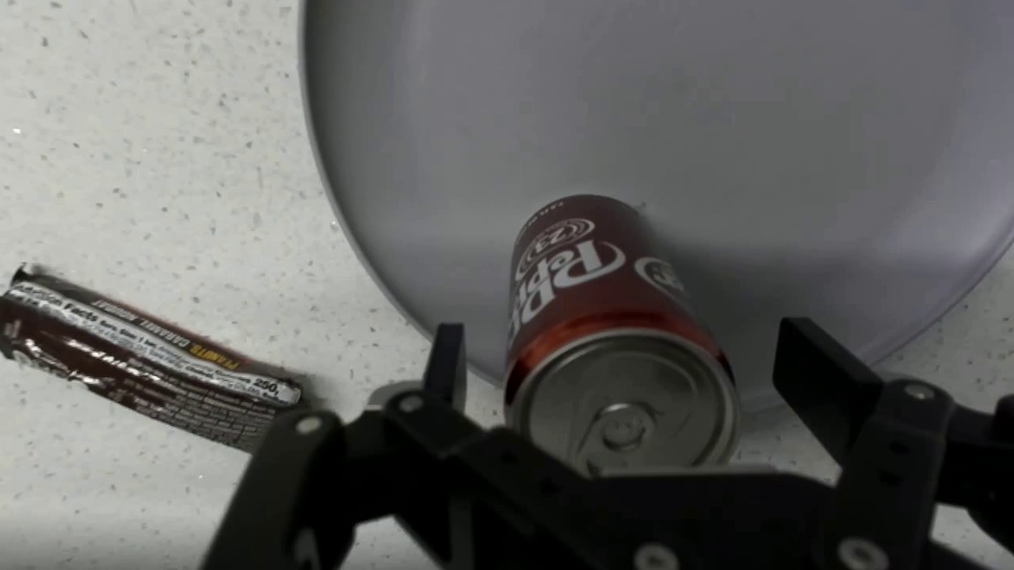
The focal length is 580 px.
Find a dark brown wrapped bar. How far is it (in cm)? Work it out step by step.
Pixel: (143, 357)
Edges: (130, 409), (166, 322)
Size in pixels = sqrt((166 - 130)^2 + (409 - 322)^2) = 94 px
Physical size: about 3.6 cm
Distance = focal length * physical size / size in pixels = 580 * 3.6 / 94 = 22.2 cm
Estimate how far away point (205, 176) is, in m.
0.221
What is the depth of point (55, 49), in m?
0.206
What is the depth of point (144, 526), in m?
0.284
